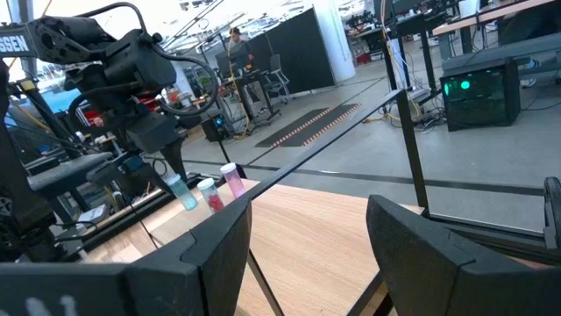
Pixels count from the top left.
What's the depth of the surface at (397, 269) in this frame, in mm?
82 mm

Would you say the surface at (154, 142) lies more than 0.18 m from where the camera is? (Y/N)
Y

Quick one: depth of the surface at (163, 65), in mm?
383 mm

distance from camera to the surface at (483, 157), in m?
1.842 m

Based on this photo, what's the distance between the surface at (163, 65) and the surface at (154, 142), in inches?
4.2 in

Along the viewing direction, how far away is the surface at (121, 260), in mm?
555 mm

